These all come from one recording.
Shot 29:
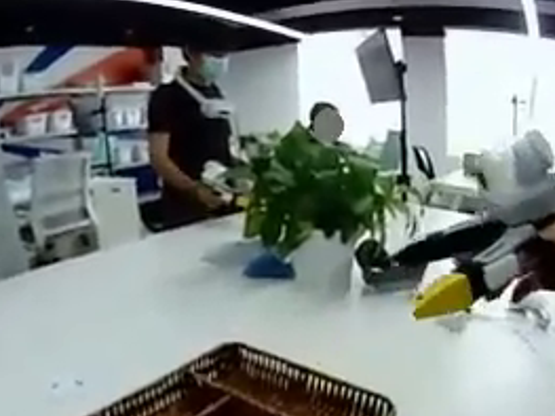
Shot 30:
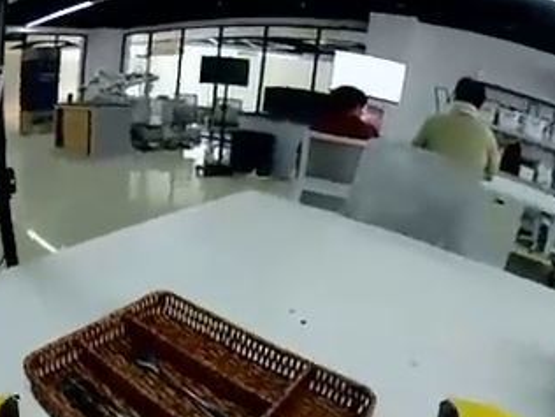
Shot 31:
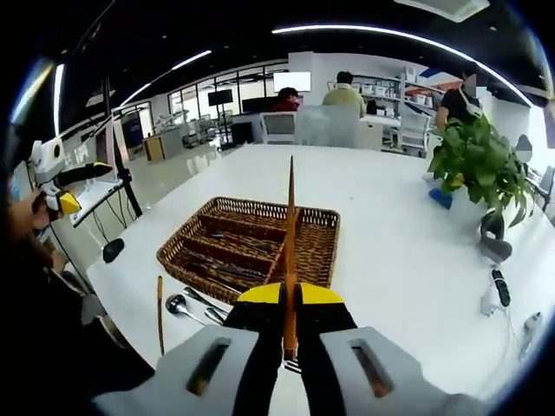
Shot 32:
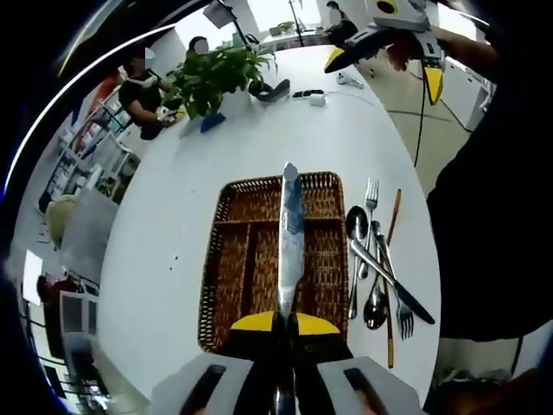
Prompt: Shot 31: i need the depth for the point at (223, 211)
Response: around 51.1 cm

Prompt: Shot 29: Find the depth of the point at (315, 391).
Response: around 50.8 cm

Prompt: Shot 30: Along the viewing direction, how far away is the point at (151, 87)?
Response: around 573.3 cm

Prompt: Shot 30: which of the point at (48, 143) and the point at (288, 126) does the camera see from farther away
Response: the point at (48, 143)

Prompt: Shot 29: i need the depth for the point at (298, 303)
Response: around 85.1 cm

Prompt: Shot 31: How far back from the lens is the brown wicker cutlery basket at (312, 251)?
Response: around 37.5 cm

